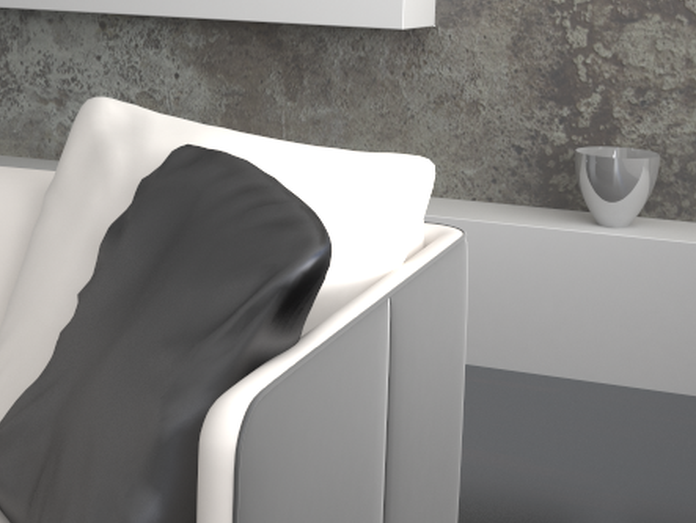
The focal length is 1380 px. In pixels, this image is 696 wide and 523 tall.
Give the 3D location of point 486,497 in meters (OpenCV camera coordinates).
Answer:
(0.27, 0.46, 2.80)

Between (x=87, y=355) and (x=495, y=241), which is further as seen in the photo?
(x=495, y=241)

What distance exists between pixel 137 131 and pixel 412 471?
0.59m

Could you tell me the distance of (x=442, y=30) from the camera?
12.5ft

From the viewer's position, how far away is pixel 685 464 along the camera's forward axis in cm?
302

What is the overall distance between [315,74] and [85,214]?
219cm

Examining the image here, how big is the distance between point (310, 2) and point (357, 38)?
0.30 meters

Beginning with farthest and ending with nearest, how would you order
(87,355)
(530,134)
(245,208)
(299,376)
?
1. (530,134)
2. (87,355)
3. (245,208)
4. (299,376)

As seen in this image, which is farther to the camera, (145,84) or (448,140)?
(145,84)

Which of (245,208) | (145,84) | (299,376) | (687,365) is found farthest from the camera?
(145,84)

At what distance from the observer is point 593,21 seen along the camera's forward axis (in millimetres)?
3667

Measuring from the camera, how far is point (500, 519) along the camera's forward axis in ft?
8.83

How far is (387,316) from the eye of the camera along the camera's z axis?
1.63 meters

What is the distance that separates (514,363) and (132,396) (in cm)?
229

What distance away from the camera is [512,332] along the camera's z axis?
3.62 m

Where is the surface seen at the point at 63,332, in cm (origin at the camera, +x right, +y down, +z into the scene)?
(-36, 9, 175)

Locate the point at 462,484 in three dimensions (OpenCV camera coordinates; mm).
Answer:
(233, 449, 2858)

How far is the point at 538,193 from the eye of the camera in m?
3.81

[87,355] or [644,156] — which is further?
[644,156]

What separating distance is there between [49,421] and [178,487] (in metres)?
0.32

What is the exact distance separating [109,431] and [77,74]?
296 cm

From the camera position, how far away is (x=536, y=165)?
150 inches

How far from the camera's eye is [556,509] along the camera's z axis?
2745 mm
